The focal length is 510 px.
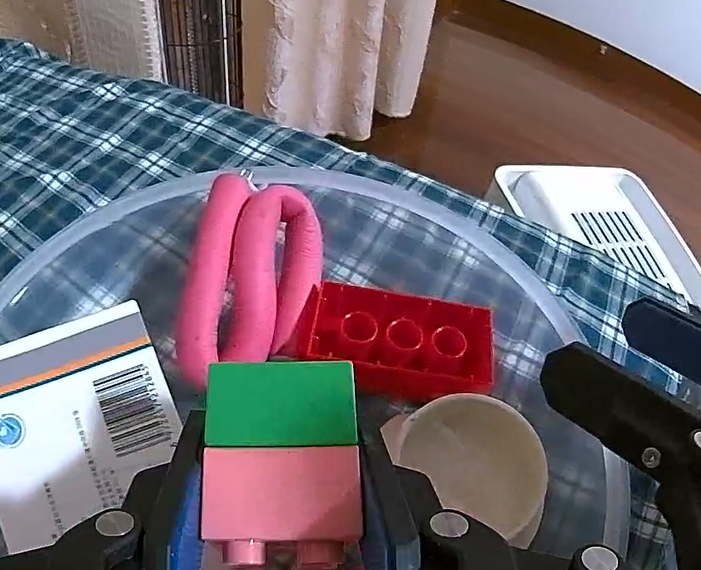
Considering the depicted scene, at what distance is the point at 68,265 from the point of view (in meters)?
0.169

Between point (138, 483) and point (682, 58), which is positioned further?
point (682, 58)

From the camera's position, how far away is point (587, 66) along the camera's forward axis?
210.0 cm

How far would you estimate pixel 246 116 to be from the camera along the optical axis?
0.902 feet

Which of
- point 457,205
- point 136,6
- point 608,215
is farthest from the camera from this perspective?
point 608,215

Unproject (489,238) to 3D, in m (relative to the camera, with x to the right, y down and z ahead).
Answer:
(0.054, -0.018, 0.194)

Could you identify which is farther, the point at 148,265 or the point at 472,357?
the point at 148,265

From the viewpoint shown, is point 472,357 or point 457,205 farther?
point 457,205

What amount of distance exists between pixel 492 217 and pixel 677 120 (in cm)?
238.9

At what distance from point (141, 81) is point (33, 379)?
8.96 inches

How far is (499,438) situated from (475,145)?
1527 millimetres

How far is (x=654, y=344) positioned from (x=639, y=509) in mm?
64

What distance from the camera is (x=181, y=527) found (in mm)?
77

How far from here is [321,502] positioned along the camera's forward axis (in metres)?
0.094

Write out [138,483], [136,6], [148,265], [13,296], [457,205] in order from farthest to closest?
[136,6] → [457,205] → [148,265] → [13,296] → [138,483]

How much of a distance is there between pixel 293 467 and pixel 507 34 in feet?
8.297

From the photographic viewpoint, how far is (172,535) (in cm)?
7.2

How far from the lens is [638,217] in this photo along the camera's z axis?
1.569 ft

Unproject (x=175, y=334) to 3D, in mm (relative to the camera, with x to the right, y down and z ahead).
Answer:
(-58, 17, 163)

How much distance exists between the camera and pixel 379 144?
1.466 m

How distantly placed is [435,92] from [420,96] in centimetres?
7.4

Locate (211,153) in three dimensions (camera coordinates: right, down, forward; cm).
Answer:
(-7.1, -6.8, 25.1)

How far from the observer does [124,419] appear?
5.28 inches
